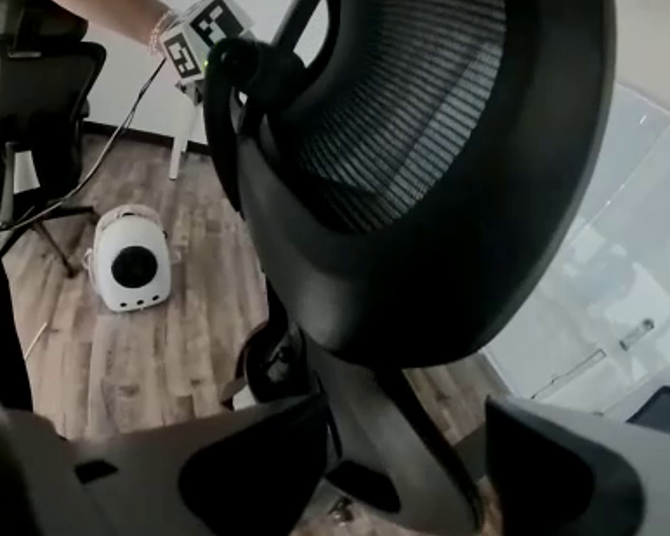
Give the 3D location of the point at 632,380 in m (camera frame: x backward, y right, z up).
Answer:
(-0.864, 1.777, -0.740)

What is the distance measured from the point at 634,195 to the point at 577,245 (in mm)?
545

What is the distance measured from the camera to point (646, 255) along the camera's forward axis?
0.88m

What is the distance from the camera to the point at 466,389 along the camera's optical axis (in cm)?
152.1

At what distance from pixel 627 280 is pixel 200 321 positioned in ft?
8.08

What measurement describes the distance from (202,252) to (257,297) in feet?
1.45

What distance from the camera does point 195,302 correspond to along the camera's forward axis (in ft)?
4.29

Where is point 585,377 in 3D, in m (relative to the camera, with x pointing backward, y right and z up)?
(-1.025, 1.451, -0.688)

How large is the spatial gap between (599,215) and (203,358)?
8.021 feet

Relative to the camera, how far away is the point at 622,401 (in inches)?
34.72

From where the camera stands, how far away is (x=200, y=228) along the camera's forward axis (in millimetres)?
1707

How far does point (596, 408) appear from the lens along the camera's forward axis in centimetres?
97.6

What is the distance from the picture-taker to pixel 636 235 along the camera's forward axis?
944 millimetres

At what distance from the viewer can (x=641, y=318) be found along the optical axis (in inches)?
34.64

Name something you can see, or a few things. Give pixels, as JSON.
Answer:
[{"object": "backrest", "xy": [426, 127]}]

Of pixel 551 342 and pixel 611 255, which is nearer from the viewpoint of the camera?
pixel 611 255
